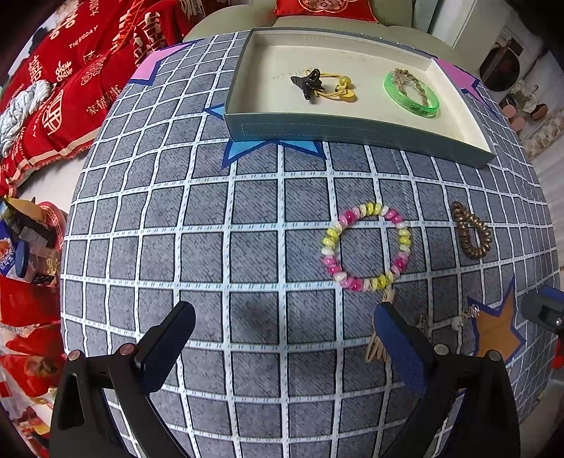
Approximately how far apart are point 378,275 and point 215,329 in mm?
123

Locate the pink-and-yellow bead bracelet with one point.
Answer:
(366, 246)

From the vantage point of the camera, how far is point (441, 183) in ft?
0.550

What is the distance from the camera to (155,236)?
15.4cm

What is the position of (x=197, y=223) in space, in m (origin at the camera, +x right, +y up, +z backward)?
(-0.067, 0.014, -0.157)

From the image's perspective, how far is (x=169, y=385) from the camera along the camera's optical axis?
0.414 ft

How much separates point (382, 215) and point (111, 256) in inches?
9.26

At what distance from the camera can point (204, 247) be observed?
0.152 metres

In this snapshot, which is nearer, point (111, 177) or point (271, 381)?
point (271, 381)

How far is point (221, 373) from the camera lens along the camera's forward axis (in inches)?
5.14

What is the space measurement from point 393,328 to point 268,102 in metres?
0.215

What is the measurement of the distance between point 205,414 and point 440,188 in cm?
28.4

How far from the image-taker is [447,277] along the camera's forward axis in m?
0.146

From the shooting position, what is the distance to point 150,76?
0.714 ft

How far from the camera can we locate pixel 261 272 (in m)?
0.149

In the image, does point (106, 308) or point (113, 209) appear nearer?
point (106, 308)

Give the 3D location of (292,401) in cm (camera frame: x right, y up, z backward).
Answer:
(0.6, -11.5, -12.5)
